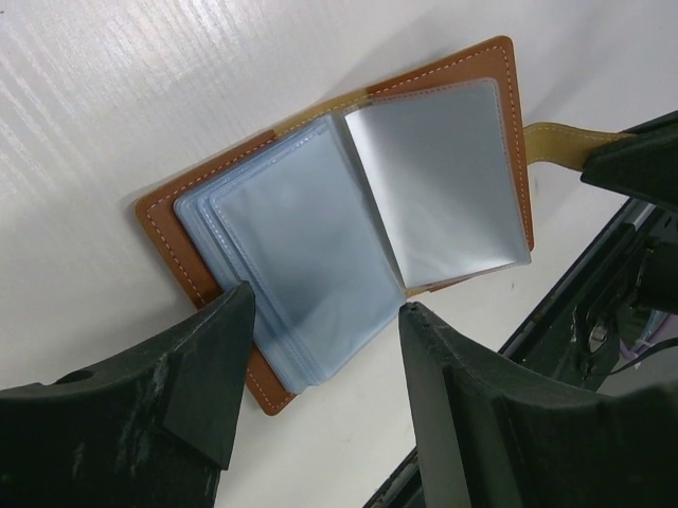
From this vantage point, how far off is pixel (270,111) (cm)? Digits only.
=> 15.3
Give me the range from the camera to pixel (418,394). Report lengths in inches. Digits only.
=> 4.7
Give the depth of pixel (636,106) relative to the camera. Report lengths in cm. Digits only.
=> 32.3
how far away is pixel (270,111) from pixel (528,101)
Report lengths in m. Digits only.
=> 0.166
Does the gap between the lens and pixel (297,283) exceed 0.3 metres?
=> No.
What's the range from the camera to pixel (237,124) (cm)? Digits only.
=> 14.7
